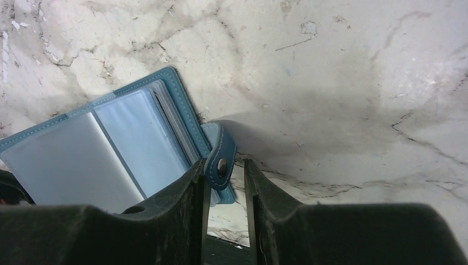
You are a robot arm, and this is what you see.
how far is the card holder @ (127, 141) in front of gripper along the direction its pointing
approx. 2.1 cm
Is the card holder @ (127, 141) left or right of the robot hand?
left
